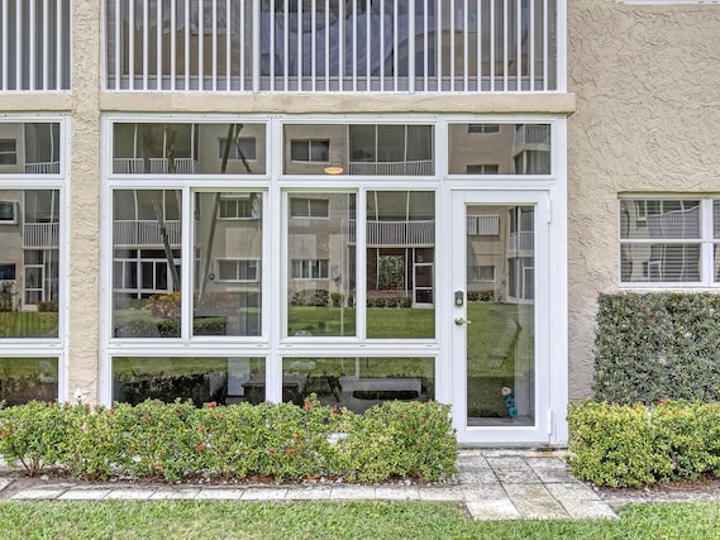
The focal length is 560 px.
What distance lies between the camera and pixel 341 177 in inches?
210

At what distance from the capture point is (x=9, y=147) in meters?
5.40

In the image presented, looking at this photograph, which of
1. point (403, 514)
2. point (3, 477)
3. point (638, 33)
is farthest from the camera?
point (638, 33)

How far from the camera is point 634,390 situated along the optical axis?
4998mm

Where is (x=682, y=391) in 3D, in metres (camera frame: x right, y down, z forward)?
(2.94, 1.11, 4.98)

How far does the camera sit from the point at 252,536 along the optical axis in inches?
140

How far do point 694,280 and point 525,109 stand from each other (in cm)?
256

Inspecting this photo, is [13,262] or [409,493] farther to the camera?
[13,262]

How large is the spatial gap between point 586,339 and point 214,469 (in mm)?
3796

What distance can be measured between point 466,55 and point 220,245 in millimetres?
3014

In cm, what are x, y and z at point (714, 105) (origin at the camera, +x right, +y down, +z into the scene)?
(365, -169, 562)

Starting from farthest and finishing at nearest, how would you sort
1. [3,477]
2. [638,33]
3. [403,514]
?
[638,33], [3,477], [403,514]

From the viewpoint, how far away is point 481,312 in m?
5.33

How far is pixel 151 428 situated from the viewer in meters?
4.48

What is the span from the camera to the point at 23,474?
468 centimetres

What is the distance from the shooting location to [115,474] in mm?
4621

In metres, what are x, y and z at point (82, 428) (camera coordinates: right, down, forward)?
(-2.25, 1.28, 4.57)

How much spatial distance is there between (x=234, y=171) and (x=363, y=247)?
1.43 meters

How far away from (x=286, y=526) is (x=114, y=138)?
3.89 meters

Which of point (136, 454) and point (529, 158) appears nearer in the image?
point (136, 454)

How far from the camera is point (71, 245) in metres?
5.30

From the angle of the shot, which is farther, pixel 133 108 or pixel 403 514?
pixel 133 108

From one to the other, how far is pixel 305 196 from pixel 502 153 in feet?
6.40
